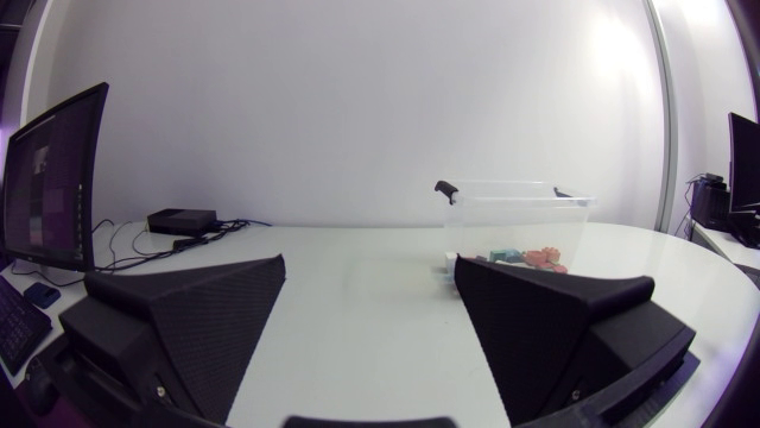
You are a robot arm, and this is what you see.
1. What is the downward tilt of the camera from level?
Approximately 15°.
